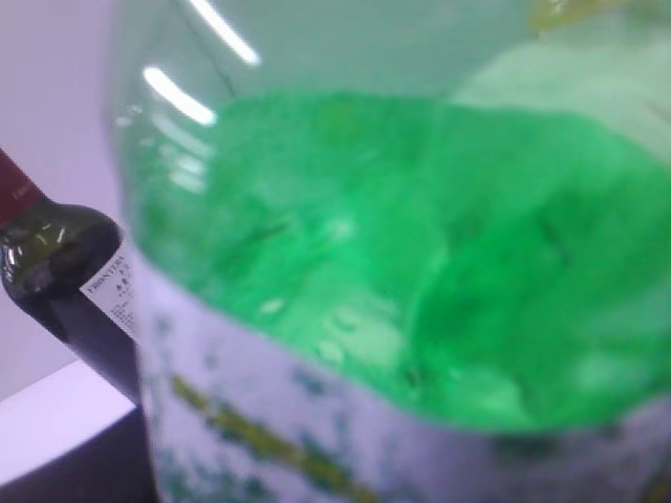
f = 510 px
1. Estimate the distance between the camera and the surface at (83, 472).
7 cm
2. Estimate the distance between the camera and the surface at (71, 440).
38 cm
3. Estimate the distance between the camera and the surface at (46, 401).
43 cm
